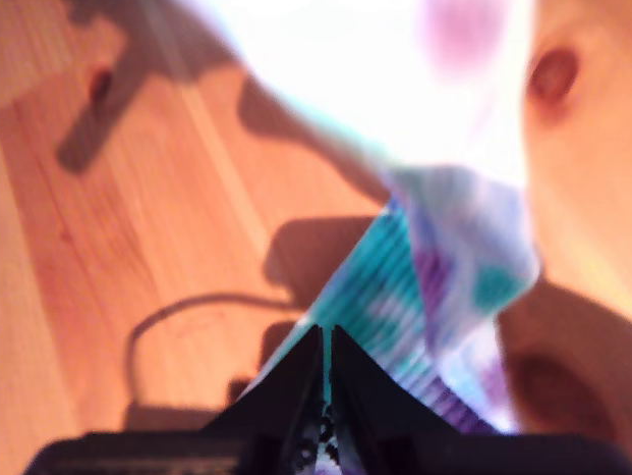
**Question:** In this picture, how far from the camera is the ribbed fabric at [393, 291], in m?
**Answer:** I'd say 0.148 meters.

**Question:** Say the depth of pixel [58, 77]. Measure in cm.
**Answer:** It's about 21.8 centimeters away.

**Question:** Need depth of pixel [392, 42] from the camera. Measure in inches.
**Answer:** The camera is 6.8 inches from pixel [392, 42].

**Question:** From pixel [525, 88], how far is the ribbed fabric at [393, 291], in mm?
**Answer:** It comes to 86 millimeters.

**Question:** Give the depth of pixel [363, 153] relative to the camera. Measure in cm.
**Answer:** Looks like 16.9 centimeters.

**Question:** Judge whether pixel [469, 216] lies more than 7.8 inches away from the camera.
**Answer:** No

